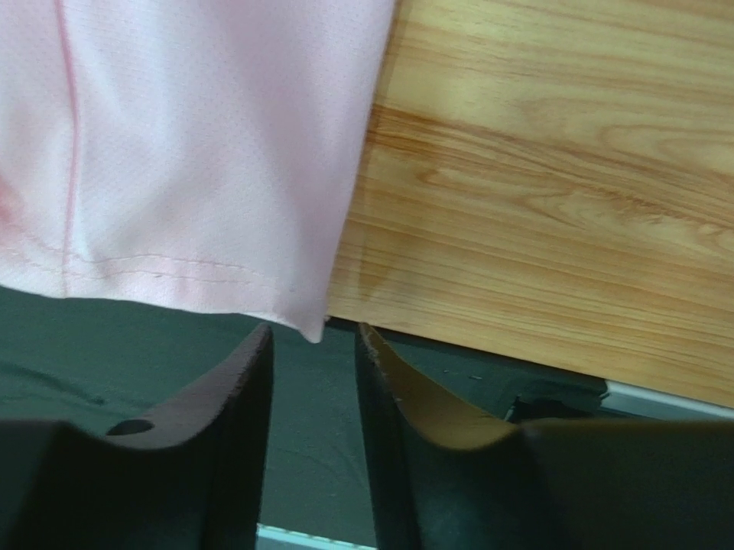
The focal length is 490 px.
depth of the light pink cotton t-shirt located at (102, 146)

Measured from the camera, the light pink cotton t-shirt is 130 mm away.

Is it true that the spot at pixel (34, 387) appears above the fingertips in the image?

No.

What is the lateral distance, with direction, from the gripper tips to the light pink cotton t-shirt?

The left/right displacement of the light pink cotton t-shirt relative to the tool tip is 57 mm left.

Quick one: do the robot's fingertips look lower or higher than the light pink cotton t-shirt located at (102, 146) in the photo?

In the photo, the robot's fingertips appear lower than the light pink cotton t-shirt located at (102, 146).

